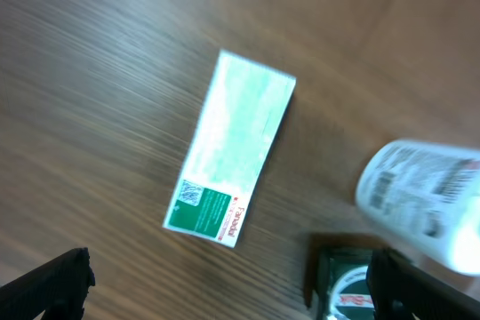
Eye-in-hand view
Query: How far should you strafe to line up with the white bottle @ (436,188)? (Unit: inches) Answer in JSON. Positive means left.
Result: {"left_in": -4.3}
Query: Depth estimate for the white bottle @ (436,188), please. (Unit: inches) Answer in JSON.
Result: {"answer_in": 5.9}
